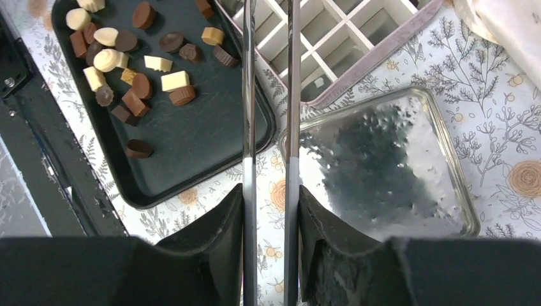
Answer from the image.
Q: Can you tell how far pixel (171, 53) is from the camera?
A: Around 38.8 cm
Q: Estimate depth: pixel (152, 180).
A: Around 39.6 cm
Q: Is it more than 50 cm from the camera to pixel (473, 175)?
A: No
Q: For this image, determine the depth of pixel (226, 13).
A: Around 33.8 cm
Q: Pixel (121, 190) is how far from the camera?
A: Around 37.9 cm
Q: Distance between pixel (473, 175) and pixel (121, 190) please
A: Around 44.1 cm
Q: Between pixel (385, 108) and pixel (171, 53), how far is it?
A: Around 29.7 cm
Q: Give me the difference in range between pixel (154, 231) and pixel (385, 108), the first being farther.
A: Around 7.1 cm
